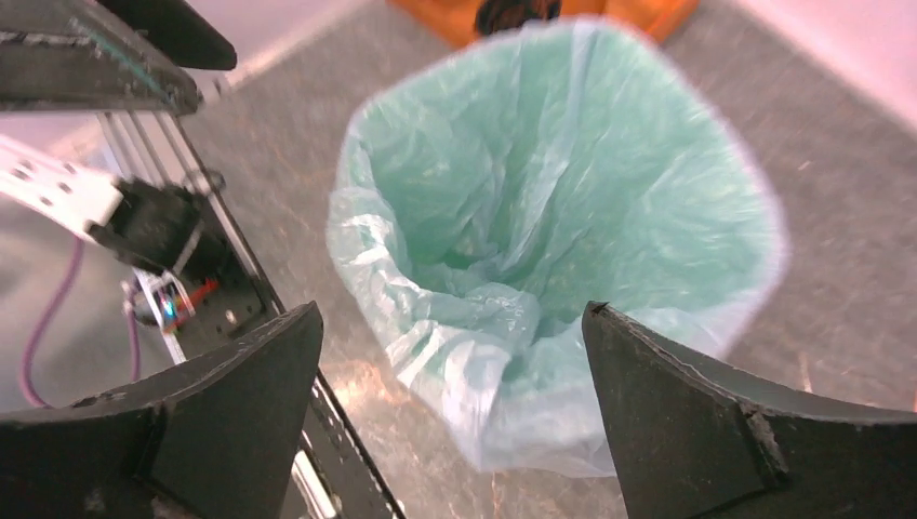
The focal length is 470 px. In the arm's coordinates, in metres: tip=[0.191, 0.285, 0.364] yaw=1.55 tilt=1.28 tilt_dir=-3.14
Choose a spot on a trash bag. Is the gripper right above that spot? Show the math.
Trash bag: pixel (552, 186)
Going straight down, the gripper lands at: (469, 360)
Error right in the picture ≈ 0.060 m
Error up in the picture ≈ 0.154 m
Picture right, in the arm's axes = (cos(yaw), sin(yaw)) = (cos(1.55), sin(1.55)) = (0.021, 1.000)
Picture up, in the arm's axes = (-sin(yaw), cos(yaw)) = (-1.000, 0.021)
Move = error right × picture right + error up × picture up = 0.060 × (0.021, 1.000) + 0.154 × (-1.000, 0.021) = (-0.153, 0.063) m
Target = tip + move = (0.191, 0.285) + (-0.153, 0.063) = (0.038, 0.348) m
Distance to move = √((-0.153)² + 0.063²) = 0.165 m
Lined up (within 0.02 m)? 0.165 ≥ 0.02, so no
